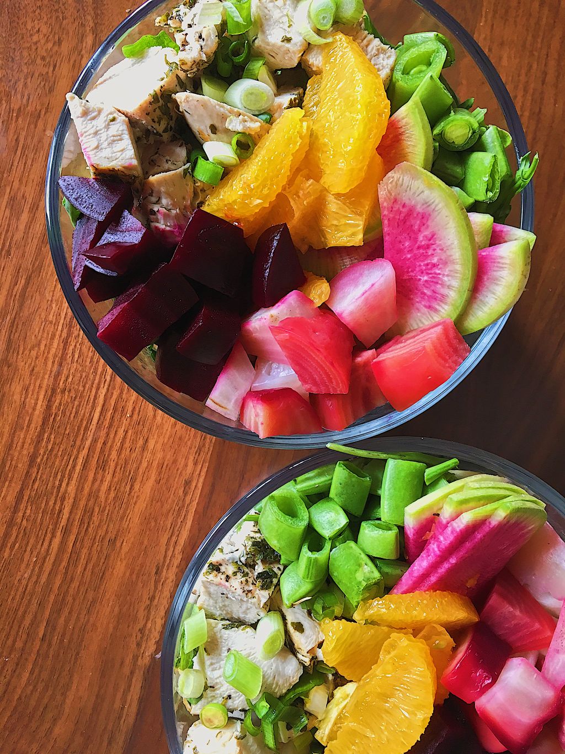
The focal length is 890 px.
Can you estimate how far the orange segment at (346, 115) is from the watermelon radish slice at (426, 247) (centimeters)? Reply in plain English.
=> The 3D distance between the watermelon radish slice at (426, 247) and the orange segment at (346, 115) comes to 5.6 centimeters.
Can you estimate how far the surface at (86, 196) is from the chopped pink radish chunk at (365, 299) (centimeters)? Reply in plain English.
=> The 3D distance between the chopped pink radish chunk at (365, 299) and the surface at (86, 196) comes to 11.2 centimeters.
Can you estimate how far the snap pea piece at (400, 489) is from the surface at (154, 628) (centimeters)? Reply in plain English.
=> The 3D distance between the surface at (154, 628) and the snap pea piece at (400, 489) comes to 13.4 centimeters.
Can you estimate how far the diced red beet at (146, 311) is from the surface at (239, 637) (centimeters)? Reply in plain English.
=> The 3D distance between the surface at (239, 637) and the diced red beet at (146, 311) comes to 14.3 centimeters.
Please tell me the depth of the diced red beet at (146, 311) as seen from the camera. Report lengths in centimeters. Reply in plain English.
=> The range from the camera to the diced red beet at (146, 311) is 32.8 centimeters.
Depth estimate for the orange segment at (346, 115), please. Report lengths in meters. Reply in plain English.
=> The range from the camera to the orange segment at (346, 115) is 0.317 meters.
